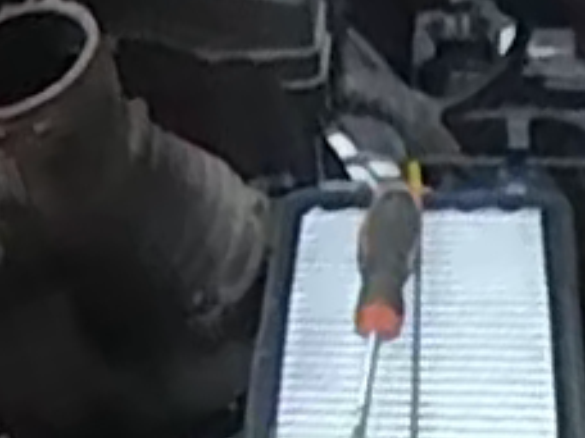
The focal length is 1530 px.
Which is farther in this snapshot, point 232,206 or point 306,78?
point 306,78

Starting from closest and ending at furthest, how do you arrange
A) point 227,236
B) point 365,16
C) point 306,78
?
point 227,236
point 306,78
point 365,16

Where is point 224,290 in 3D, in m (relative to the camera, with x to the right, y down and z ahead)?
(-0.036, 0.038, 0.813)

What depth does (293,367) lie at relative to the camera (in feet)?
2.665

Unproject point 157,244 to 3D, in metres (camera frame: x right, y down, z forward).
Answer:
(-0.069, 0.013, 0.777)

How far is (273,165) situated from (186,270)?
0.493 ft

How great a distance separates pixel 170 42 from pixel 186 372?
0.617ft

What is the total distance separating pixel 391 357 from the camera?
808 mm

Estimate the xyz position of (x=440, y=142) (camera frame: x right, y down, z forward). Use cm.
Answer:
(9.6, -5.1, 101.8)

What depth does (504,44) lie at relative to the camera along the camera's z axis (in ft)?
3.352

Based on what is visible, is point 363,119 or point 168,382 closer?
point 168,382

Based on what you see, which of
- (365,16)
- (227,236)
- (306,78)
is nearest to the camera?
(227,236)

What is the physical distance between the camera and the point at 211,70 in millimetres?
880

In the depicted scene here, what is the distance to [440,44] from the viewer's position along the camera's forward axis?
1.036 meters

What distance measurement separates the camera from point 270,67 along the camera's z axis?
2.942ft

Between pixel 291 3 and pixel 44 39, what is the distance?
0.593ft

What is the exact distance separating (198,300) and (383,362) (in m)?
0.102

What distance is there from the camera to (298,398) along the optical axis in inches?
31.31

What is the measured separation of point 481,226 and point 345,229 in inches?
3.09

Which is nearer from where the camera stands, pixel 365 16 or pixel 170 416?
pixel 170 416

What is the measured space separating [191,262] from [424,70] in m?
0.310

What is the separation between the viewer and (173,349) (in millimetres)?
816

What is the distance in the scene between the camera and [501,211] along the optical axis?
0.910 m
